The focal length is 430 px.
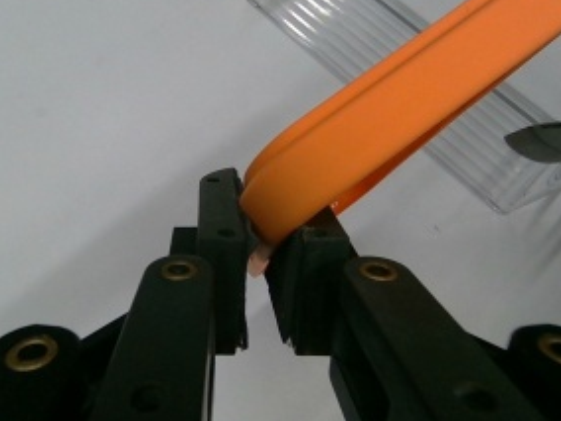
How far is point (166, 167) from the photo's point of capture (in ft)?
0.906

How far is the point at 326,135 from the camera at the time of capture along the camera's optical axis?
9.1cm

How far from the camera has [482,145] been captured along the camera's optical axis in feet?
1.062

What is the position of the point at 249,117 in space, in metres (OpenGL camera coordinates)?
(-0.022, 0.065, -0.300)

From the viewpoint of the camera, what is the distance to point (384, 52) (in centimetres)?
33.9

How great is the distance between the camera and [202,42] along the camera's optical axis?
31.4 cm

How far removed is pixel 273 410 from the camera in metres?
0.240

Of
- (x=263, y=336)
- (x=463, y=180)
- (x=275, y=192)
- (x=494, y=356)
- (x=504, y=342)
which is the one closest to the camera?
(x=494, y=356)

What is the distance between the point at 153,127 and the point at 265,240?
0.215m

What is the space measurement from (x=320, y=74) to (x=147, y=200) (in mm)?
159

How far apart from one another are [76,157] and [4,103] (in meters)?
0.066

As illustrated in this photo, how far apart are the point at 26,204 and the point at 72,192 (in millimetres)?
29

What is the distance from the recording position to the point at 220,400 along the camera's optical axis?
0.772 ft

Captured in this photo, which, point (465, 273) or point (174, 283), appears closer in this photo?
point (174, 283)

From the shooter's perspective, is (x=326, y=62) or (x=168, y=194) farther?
(x=326, y=62)

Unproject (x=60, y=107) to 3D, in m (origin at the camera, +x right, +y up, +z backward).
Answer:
(-0.151, 0.070, -0.276)

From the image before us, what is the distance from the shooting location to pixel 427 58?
3.56 inches

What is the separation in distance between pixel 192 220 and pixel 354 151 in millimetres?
191

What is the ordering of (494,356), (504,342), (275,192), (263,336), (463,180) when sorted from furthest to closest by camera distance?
1. (463,180)
2. (504,342)
3. (263,336)
4. (275,192)
5. (494,356)

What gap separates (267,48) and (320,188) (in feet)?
0.854

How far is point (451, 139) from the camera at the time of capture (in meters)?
0.322

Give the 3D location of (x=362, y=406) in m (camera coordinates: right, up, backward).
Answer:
(0.013, -0.033, -0.074)

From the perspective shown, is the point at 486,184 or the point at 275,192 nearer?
the point at 275,192
